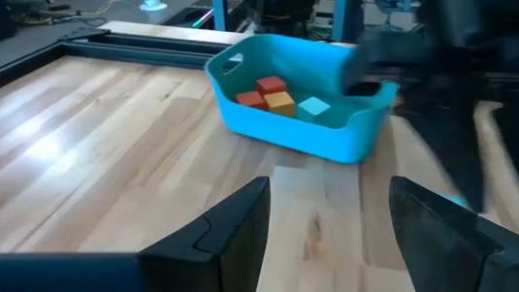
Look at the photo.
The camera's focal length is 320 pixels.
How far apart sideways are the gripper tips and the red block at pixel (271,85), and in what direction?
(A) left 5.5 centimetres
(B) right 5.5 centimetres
(A) left 5.5 centimetres
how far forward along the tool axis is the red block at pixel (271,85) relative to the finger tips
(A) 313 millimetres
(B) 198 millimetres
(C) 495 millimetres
(A) 313 millimetres
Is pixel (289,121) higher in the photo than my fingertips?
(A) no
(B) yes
(B) yes
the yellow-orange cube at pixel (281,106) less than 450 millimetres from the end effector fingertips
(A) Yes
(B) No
(A) Yes
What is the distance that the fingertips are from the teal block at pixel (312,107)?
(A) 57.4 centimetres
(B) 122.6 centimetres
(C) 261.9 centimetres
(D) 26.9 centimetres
(D) 26.9 centimetres
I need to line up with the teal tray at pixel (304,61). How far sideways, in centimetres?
left 1.2 centimetres
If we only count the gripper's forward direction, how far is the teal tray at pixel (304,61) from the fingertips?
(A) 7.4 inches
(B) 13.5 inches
(B) 13.5 inches
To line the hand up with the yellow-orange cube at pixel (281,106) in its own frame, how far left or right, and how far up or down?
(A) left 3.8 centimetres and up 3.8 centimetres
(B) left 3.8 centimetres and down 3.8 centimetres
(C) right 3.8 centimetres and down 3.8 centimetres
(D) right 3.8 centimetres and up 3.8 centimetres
(B) left 3.8 centimetres and down 3.8 centimetres
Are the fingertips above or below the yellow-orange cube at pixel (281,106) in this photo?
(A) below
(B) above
(A) below
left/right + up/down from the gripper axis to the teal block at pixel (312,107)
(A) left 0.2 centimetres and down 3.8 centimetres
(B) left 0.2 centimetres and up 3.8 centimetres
(A) left 0.2 centimetres and down 3.8 centimetres
